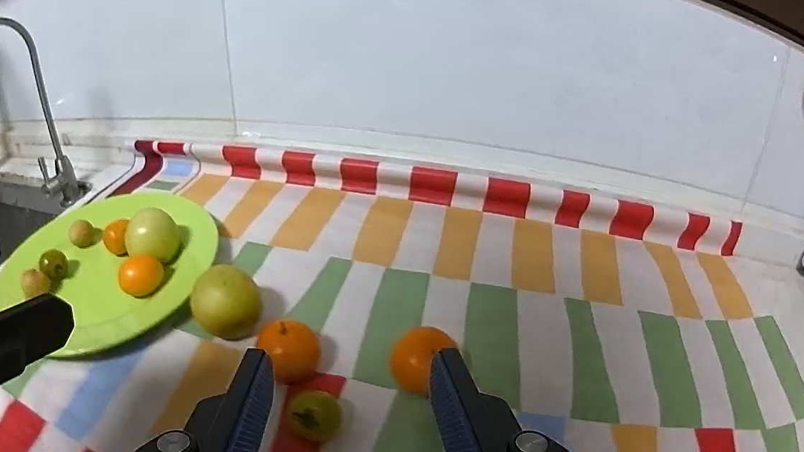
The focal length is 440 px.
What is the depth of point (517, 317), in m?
0.307
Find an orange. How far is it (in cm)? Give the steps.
Position in the image: (410, 360)
Opposite edges: (400, 386), (436, 327)
Size in the image = √((436 − 400)² + (386 − 327)²) = 69 px
True size ≈ 4.1 cm
Distance = focal length × true size / size in the image = 440 × 4.1 / 69 = 26.1 cm
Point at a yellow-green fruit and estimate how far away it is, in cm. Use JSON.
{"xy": [315, 411], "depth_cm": 22.1}
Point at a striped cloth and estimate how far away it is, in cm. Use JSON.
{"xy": [624, 340], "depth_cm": 27.9}
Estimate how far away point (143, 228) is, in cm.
33.2
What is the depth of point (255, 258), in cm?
36.7
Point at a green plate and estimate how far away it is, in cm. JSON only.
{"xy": [108, 318], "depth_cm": 29.9}
